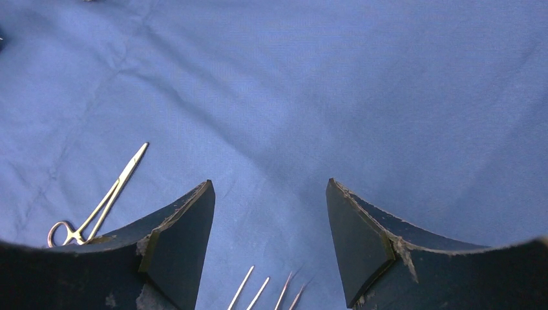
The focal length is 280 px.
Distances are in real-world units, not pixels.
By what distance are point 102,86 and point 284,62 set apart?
7.33 inches

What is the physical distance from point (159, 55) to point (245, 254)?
200 millimetres

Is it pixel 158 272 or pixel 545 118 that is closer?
pixel 158 272

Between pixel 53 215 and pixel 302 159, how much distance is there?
0.825 feet

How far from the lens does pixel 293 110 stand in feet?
0.74

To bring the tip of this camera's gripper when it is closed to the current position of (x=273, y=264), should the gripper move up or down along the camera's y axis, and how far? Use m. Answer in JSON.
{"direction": "down", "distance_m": 0.067}

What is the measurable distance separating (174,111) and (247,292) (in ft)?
0.55

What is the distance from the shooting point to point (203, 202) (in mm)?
122

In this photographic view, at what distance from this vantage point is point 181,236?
9.4 cm

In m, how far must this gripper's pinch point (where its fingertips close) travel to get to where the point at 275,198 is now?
0.07

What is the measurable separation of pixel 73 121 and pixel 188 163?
0.14m

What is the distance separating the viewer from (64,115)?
286 millimetres

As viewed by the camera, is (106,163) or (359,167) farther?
(106,163)

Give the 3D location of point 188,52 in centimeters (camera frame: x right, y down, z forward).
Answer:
(-7.8, -9.6, 25.8)

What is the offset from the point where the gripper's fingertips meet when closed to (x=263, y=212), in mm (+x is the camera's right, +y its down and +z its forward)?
(-6, 28, 72)

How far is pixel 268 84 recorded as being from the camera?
9.22 inches

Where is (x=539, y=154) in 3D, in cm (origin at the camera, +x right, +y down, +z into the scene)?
(17.2, -0.1, 17.9)

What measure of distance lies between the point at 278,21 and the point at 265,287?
0.22 meters

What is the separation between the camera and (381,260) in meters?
0.07

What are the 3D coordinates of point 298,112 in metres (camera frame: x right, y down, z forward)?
(0.021, -0.035, 0.224)

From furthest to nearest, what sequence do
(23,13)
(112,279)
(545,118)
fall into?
(23,13) → (545,118) → (112,279)

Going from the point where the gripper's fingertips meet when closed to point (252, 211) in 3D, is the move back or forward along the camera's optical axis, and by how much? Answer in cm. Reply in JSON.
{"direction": "forward", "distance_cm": 7.4}

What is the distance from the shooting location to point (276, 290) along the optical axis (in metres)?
0.21

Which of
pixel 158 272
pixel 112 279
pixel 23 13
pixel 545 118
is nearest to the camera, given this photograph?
pixel 112 279

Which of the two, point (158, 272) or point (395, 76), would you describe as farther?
point (395, 76)

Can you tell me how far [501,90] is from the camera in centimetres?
18.9

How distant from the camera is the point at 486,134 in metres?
0.19
